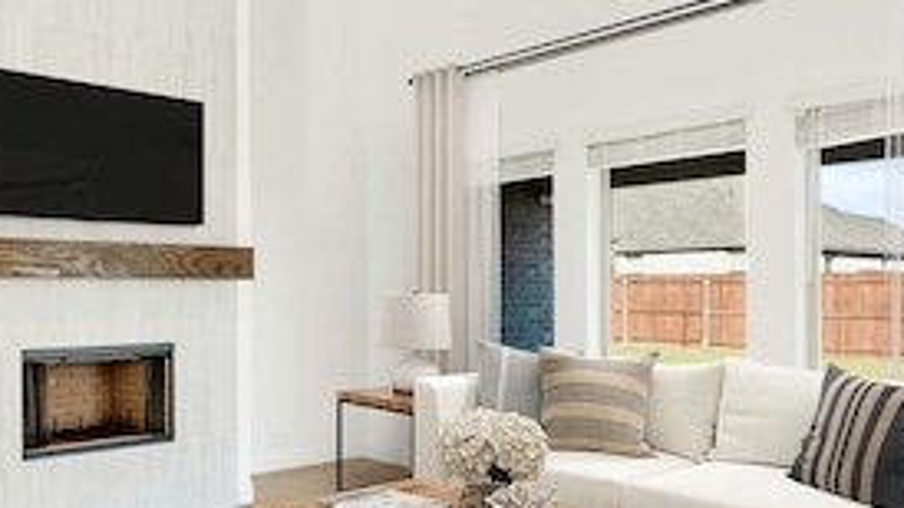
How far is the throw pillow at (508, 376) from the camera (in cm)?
416.4
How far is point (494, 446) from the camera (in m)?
2.686
